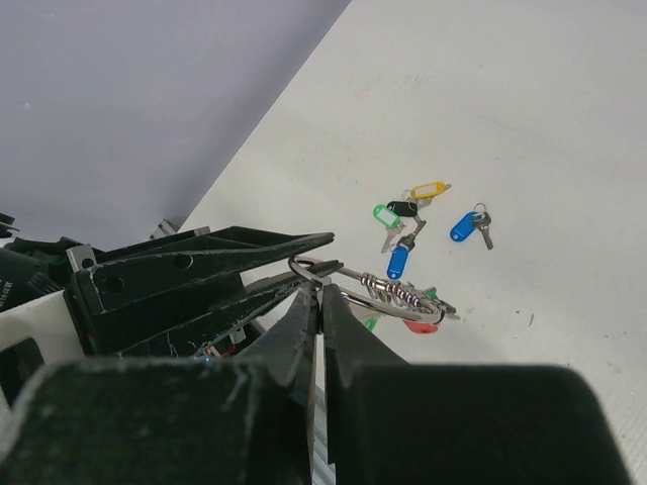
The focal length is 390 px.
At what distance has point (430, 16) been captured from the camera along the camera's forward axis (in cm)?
68.4

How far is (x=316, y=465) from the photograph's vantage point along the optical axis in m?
0.088

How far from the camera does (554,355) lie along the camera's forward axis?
423 millimetres

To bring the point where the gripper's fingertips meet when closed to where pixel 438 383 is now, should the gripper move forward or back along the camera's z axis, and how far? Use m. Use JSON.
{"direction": "back", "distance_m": 0.116}

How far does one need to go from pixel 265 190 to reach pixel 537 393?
2.327 feet

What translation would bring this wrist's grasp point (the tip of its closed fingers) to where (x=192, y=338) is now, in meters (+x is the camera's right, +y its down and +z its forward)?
(-0.064, 0.029, 0.044)

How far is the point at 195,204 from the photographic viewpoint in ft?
2.865

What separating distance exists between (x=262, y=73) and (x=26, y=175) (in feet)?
1.539

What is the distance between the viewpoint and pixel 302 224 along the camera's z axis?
0.651 meters

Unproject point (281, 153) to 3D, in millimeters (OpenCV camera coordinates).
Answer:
(-81, -173, 738)

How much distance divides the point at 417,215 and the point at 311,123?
0.962ft

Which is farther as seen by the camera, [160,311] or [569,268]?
[569,268]

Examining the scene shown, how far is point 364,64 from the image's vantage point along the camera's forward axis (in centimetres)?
71.9

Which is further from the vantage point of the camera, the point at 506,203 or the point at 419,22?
the point at 419,22

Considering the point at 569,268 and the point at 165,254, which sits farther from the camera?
the point at 569,268

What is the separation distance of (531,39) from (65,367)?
706 mm

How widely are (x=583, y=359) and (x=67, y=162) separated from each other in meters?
0.795

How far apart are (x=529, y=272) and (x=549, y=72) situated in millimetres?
293

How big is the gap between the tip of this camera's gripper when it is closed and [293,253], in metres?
0.060

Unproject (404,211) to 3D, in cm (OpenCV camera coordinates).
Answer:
(11.5, -4.8, 56.6)

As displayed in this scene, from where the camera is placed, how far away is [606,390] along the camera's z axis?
0.392 meters

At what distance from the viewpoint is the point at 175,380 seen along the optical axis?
33 mm

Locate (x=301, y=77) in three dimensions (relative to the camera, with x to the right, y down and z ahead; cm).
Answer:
(-4.7, -33.8, 78.8)

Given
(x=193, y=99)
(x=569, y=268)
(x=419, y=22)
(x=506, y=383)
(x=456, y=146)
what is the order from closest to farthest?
(x=506, y=383) < (x=569, y=268) < (x=456, y=146) < (x=419, y=22) < (x=193, y=99)

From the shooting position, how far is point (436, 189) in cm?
55.7

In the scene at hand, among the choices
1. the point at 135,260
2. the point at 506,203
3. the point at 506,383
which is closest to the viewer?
the point at 506,383

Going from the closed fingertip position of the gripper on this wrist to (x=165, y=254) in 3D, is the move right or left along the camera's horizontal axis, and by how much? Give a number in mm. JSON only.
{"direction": "left", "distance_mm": 73}
